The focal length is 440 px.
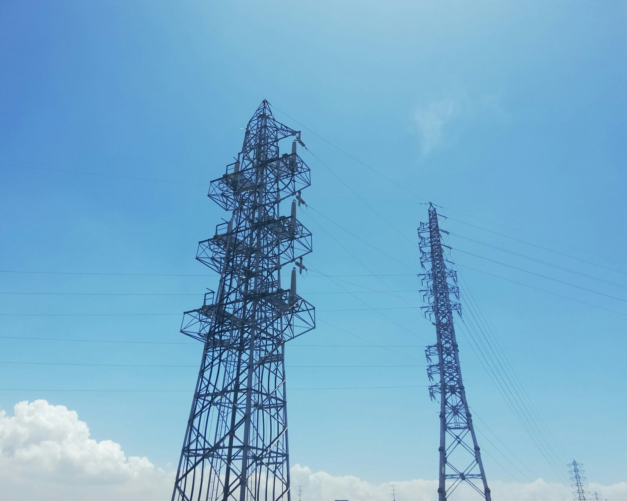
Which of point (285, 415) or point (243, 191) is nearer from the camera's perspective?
point (285, 415)

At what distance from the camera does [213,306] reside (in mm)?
27406

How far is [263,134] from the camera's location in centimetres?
3322

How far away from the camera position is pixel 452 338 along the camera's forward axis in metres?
37.7

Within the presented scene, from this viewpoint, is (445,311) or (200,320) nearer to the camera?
(200,320)

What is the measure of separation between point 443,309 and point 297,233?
18.0 meters

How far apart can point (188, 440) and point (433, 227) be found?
31017mm

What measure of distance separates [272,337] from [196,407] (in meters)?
5.78

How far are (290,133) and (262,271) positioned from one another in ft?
39.2

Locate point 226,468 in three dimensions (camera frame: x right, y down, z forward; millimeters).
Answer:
(-4394, 11041, 22312)

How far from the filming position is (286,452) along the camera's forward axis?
24.2 metres

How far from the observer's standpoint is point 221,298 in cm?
2731

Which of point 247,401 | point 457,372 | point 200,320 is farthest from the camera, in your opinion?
point 457,372

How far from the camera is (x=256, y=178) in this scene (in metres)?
31.2

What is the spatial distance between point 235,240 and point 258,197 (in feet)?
11.7

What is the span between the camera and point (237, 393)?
23859mm

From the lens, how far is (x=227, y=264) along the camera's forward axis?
94.6ft

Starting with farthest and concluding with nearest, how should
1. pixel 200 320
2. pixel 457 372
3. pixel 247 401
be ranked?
pixel 457 372 > pixel 200 320 > pixel 247 401

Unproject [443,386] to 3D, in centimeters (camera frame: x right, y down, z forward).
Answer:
(1062, 1114, 3616)

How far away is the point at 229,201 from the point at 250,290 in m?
8.26

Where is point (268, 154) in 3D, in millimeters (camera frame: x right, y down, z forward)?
(-3309, -7139, 32719)

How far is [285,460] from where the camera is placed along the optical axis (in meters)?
24.1

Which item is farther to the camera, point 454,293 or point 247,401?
point 454,293
